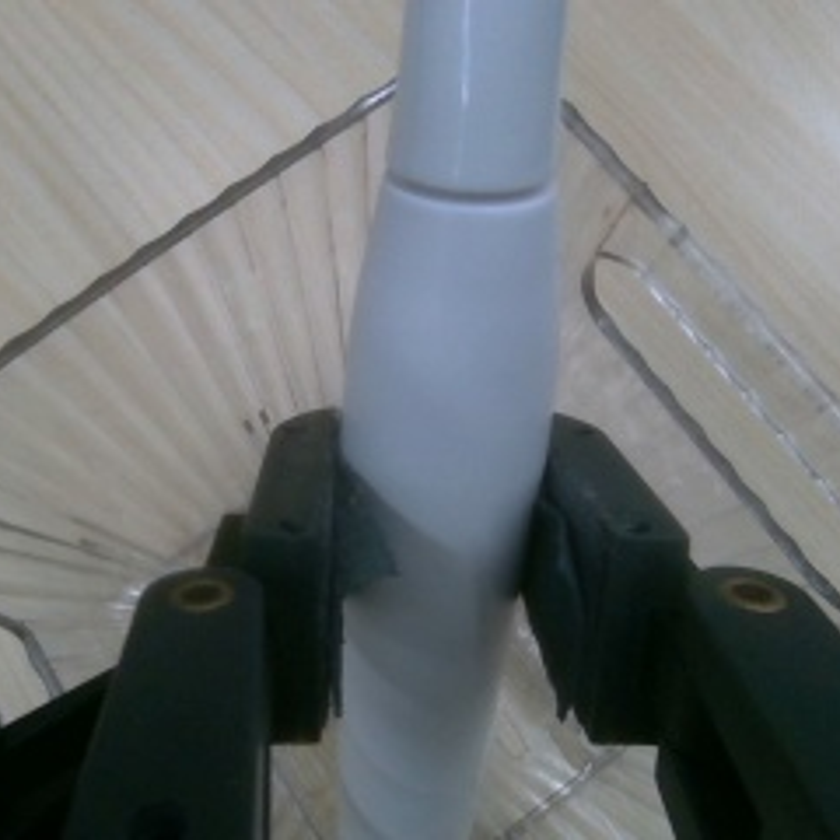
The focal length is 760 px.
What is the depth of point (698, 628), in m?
0.067
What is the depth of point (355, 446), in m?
0.090
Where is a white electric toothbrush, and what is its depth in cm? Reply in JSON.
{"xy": [449, 376], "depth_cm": 8.0}
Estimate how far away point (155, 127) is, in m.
0.219
